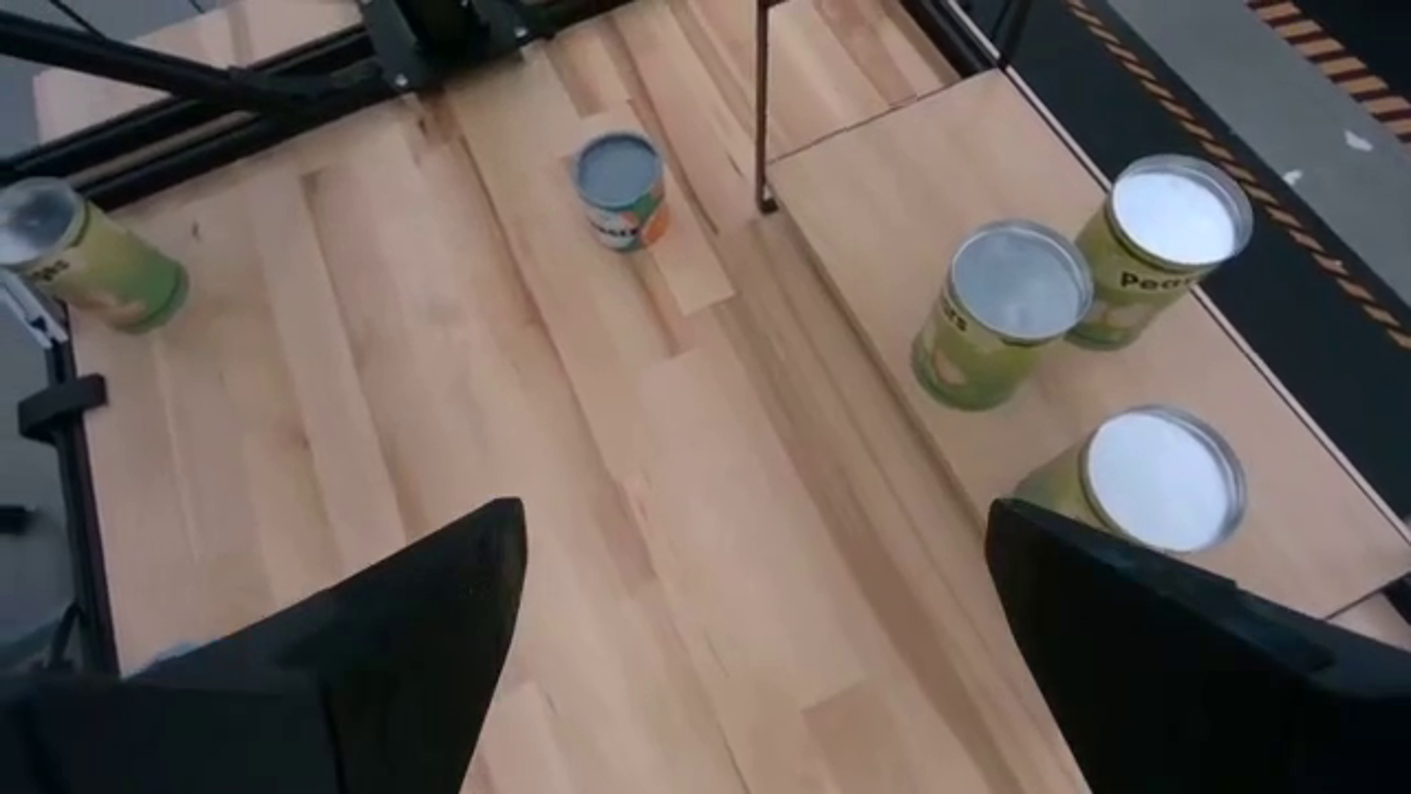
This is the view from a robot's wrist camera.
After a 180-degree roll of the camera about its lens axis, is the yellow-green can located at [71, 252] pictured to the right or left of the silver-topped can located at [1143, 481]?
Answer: Right
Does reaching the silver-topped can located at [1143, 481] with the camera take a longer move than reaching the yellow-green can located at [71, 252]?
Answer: No
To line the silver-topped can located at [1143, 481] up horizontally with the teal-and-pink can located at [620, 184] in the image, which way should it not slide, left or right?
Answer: Right
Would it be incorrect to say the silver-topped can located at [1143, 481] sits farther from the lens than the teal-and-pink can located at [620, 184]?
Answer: Yes
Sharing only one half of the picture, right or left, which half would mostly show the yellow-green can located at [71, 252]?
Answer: Left
